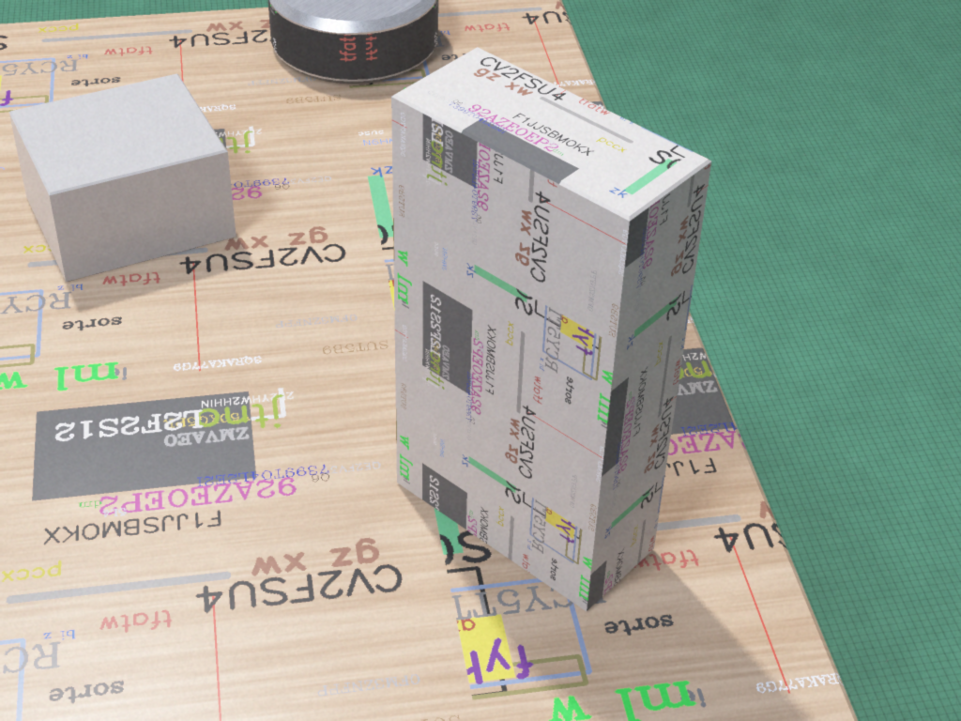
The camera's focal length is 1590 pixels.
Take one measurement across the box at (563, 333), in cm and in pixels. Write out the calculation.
Actual span ≈ 9.7 cm
Edges: (394, 308), (683, 351)
Span in the image = √((683 − 394)² + (351 − 308)²) = 292 px
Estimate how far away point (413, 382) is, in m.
0.543
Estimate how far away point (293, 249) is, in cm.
68.6
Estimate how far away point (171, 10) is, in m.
2.550
